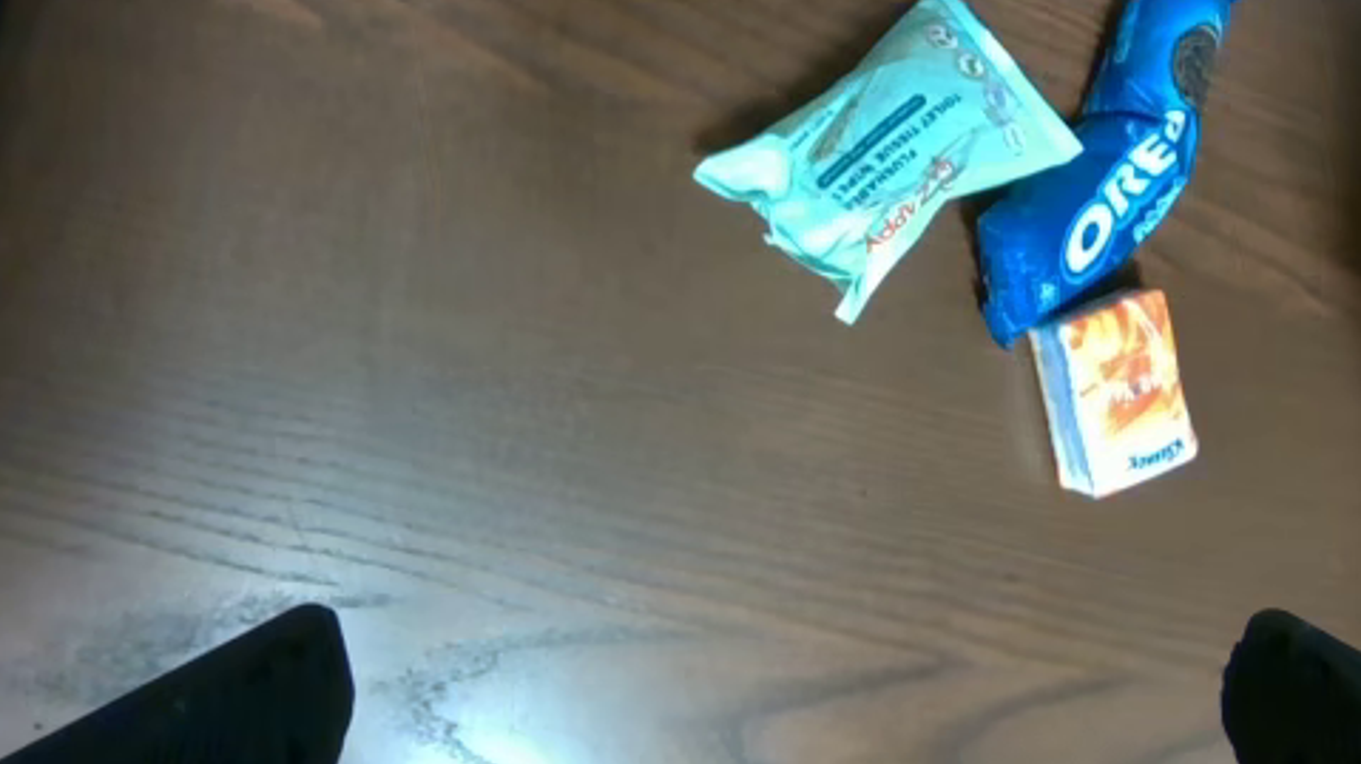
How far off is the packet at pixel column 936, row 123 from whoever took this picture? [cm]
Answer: 32.0 cm
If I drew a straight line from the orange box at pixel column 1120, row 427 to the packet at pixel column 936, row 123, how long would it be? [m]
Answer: 0.143 m
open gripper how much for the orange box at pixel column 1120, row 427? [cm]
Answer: 5.4 cm
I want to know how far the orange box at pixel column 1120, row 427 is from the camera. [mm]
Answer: 364 mm
